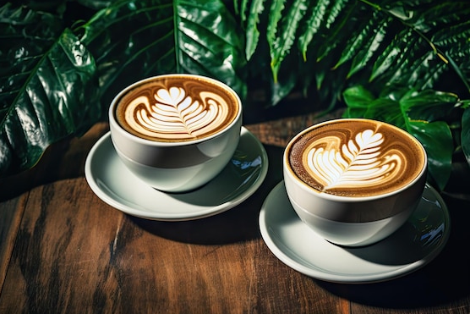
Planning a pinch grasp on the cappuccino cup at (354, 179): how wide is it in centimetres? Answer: 10.8 cm
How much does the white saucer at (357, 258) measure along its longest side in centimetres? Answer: 14.2 cm
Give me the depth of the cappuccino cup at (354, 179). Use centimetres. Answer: 66.2 cm
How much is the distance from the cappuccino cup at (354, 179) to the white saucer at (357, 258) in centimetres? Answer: 6.3 cm
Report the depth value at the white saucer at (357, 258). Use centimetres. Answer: 67.1 cm
